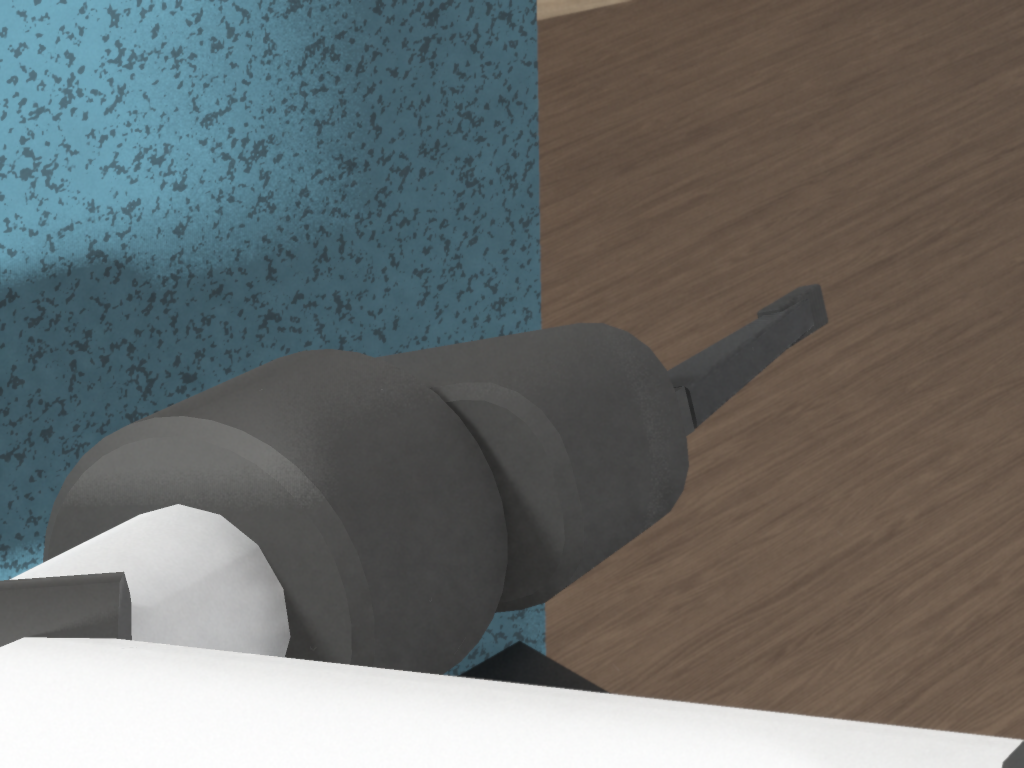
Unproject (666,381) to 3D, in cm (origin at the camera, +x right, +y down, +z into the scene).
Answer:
(3.2, -0.1, 55.4)

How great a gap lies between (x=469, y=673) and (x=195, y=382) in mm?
176

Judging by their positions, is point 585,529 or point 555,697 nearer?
point 555,697

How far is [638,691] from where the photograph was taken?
2.356 meters

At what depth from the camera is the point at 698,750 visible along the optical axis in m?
0.317

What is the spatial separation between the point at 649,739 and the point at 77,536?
0.194 m

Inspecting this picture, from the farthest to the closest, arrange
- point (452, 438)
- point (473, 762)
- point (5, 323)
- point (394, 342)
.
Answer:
point (394, 342), point (5, 323), point (452, 438), point (473, 762)

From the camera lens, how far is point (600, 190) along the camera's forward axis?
3254 mm

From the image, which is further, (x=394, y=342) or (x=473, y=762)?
(x=394, y=342)

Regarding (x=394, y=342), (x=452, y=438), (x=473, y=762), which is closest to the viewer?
(x=473, y=762)

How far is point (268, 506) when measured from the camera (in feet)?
1.539

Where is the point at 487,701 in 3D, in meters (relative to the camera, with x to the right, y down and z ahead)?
(-0.003, 0.041, 0.343)

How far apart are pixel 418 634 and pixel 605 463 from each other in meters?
0.060

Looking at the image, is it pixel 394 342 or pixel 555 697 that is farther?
pixel 394 342

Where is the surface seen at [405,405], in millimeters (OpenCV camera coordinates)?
(-20, 4, 504)

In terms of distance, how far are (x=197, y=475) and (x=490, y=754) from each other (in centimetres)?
15.4

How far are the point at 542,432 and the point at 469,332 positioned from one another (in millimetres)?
293

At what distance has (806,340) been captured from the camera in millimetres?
2913

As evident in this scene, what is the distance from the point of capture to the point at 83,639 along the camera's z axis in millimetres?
403

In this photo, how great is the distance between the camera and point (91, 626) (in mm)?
406

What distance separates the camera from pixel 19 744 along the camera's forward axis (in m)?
0.383

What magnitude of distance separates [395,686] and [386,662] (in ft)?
0.400

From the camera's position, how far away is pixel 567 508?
51.1 centimetres
